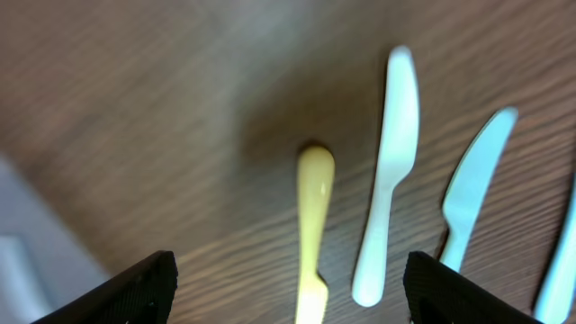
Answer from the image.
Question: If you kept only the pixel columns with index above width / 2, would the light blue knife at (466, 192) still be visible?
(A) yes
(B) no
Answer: (A)

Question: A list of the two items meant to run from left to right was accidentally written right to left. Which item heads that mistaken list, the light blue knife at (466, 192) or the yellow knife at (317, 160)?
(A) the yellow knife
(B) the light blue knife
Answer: (B)

